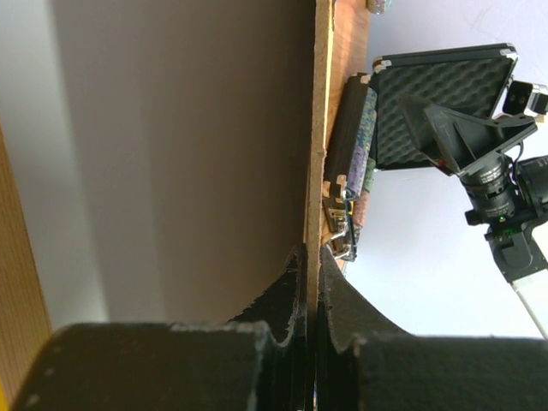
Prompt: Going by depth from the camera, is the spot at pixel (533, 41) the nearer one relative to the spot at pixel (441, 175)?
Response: Yes.

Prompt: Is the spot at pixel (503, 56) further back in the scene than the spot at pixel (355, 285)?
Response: No.

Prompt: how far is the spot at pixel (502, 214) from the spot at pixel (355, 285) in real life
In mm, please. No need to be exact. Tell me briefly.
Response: Somewhere around 565 mm.

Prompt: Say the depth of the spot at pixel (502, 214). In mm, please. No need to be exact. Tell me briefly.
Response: Maybe 448 mm.

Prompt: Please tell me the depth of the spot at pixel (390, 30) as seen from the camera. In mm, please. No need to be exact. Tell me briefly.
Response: About 720 mm from the camera.

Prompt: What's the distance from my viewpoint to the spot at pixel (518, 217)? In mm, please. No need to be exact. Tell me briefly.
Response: Somewhere near 444 mm.

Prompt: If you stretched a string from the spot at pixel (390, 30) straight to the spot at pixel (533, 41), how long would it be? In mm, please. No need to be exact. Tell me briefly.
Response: Best guess: 266 mm.

